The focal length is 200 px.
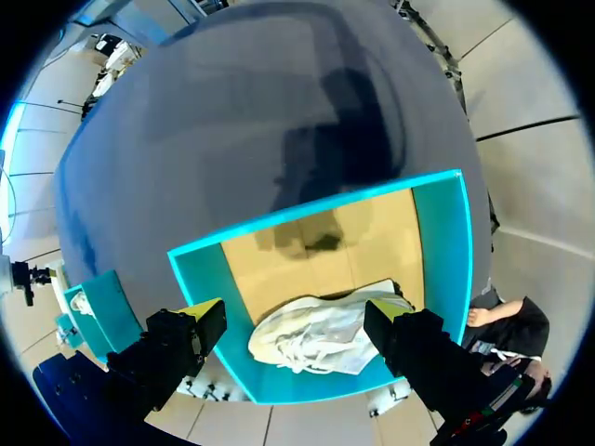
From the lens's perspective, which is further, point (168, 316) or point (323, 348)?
point (323, 348)

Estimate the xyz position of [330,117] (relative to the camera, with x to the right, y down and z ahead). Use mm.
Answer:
(60, -191, 300)

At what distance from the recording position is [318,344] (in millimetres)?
242

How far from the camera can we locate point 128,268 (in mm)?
377

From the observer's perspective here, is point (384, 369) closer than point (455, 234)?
No

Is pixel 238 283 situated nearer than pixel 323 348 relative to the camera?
No

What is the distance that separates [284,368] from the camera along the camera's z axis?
0.313 meters

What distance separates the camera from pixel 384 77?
0.277m

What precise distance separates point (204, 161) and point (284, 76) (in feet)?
0.730

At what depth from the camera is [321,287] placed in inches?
13.36

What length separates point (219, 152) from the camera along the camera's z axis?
12.63 inches

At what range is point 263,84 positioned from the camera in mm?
296

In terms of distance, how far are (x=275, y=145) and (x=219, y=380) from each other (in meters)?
0.617

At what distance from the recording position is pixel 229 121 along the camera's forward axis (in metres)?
0.311

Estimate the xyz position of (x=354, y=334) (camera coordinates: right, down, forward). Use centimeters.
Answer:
(8.0, 14.4, 23.0)

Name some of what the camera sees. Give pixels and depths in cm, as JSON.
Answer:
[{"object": "shoe", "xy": [321, 335], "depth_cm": 24.6}]

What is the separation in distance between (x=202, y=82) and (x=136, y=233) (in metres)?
0.379

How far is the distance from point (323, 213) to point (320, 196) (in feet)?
0.092
